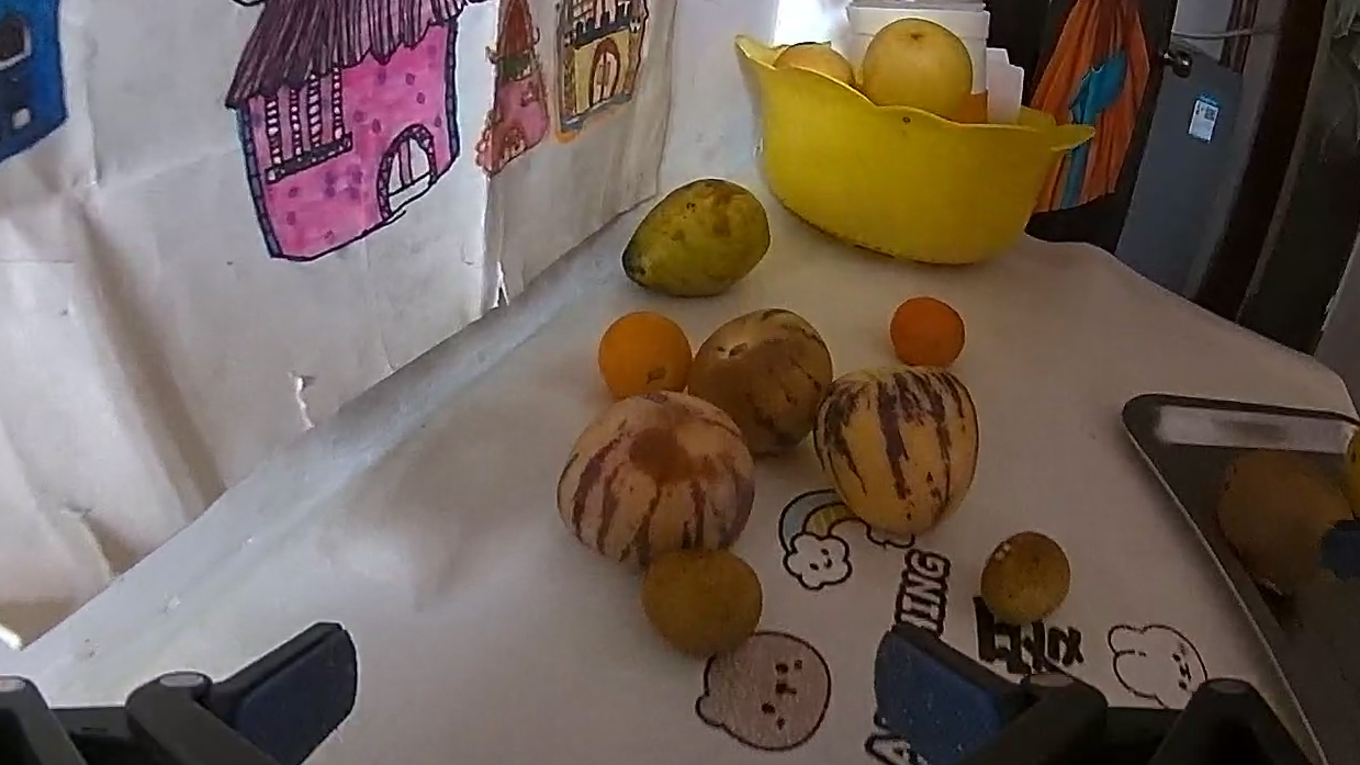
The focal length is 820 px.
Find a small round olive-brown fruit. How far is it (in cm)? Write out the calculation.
Pixel: (703, 602)
Edge pixels: (641, 604), (762, 604)
Size in the image = 762 - 641 = 121 px
Physical size ~ 2.9 cm
Distance = focal length * physical size / size in the image = 820 * 2.9 / 121 = 19.7 cm
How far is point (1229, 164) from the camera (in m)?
1.758
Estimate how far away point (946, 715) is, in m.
0.107
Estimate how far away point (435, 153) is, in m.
0.214
